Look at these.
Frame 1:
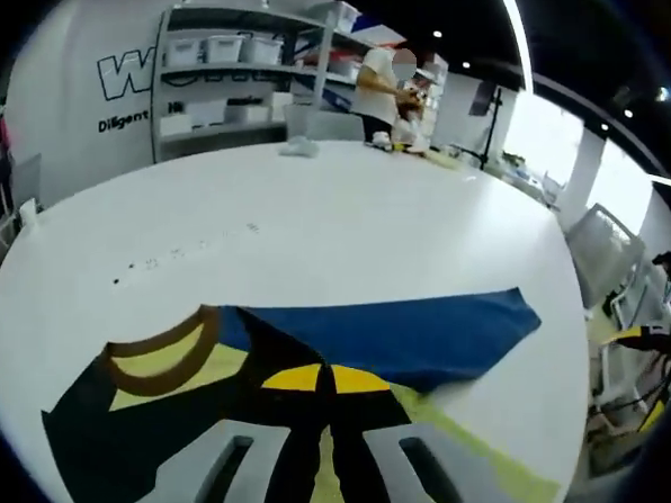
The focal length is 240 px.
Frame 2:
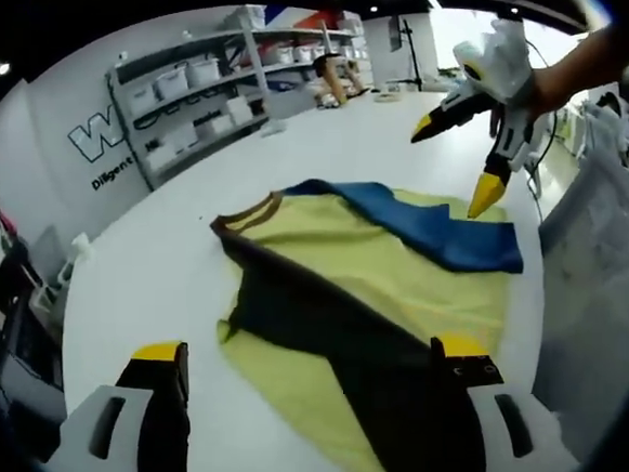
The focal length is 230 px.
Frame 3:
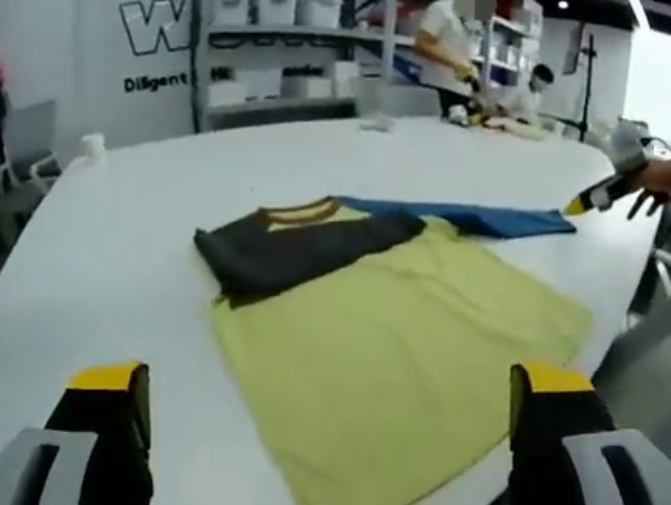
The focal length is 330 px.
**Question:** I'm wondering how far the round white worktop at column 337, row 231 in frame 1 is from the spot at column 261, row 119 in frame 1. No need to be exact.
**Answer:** Roughly 2014 millimetres.

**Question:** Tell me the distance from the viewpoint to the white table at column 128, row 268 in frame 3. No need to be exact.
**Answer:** Roughly 364 millimetres.

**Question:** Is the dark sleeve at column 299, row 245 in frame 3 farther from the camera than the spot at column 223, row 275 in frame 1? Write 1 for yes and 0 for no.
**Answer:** 1

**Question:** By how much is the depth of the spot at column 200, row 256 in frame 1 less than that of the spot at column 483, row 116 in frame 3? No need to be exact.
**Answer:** 1113 millimetres.

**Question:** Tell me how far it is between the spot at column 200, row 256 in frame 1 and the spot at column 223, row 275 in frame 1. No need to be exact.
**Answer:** Roughly 55 millimetres.

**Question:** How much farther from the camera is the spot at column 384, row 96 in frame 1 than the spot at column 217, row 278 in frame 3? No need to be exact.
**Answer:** 938 millimetres.

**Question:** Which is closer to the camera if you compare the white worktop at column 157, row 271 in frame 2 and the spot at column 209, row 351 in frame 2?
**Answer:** The spot at column 209, row 351 in frame 2.

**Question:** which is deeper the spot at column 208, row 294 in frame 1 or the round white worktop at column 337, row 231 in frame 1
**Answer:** The round white worktop at column 337, row 231 in frame 1.

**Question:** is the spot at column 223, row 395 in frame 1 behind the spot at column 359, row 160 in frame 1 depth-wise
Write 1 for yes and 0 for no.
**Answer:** 0

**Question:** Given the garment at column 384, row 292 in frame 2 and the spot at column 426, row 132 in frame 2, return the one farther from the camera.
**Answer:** The spot at column 426, row 132 in frame 2.

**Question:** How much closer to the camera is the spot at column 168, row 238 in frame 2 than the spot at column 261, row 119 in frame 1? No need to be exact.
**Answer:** 1455 millimetres.

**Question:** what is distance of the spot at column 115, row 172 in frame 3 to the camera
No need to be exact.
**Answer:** Roughly 681 millimetres.

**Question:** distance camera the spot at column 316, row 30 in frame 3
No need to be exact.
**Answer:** Roughly 1945 millimetres.

